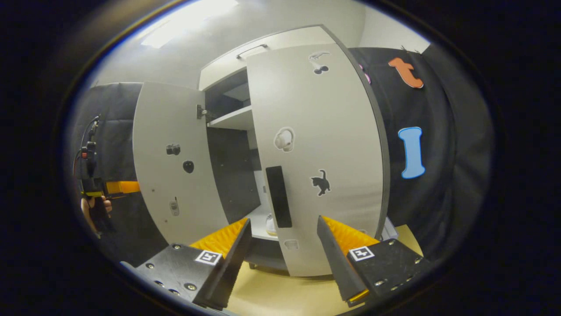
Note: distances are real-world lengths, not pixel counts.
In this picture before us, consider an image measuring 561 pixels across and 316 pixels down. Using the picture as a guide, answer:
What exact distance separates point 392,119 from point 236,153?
0.809 m

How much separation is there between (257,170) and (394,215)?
85.6cm

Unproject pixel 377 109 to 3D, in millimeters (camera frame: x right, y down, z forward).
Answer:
(201, -122, 226)

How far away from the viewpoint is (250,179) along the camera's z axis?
66.5 cm

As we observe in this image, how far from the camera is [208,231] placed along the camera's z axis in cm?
36.3

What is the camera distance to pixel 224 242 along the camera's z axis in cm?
9.3

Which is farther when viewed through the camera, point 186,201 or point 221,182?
point 221,182

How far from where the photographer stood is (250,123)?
532 millimetres

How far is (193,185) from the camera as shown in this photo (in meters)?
0.358

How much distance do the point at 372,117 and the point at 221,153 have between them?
0.501m

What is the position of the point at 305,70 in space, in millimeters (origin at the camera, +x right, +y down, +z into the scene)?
(55, -236, 256)

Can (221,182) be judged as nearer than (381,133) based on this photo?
No

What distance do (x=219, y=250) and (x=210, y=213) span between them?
385 mm

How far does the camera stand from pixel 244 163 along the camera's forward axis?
2.081 ft

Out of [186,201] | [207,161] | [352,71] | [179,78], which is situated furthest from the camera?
[179,78]

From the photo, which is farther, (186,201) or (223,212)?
(223,212)

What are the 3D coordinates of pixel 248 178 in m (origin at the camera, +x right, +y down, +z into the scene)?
(-0.158, 0.091, 0.649)

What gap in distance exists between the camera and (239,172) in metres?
0.595

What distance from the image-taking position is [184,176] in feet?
1.101

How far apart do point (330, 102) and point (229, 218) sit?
538 millimetres

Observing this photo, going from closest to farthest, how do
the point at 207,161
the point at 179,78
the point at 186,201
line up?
the point at 186,201, the point at 207,161, the point at 179,78

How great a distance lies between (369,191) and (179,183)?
47.8cm

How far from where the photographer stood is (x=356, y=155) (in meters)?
0.252
